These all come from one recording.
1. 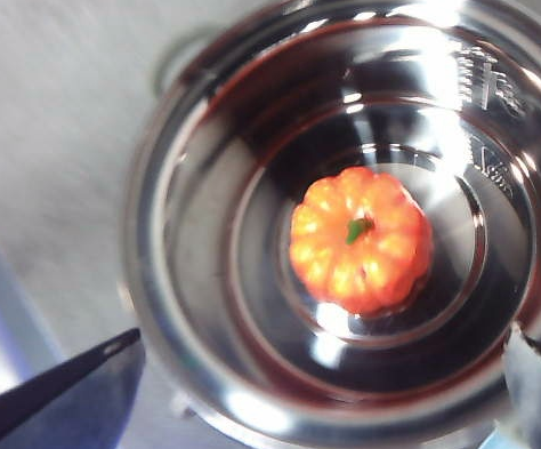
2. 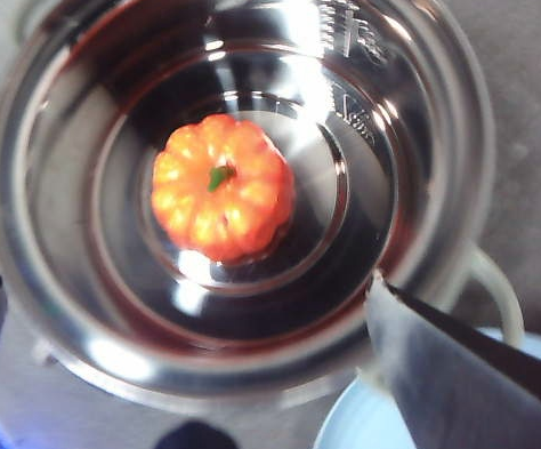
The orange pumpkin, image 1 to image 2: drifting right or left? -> left
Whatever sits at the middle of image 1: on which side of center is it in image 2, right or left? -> left
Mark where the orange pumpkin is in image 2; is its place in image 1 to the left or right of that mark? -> right
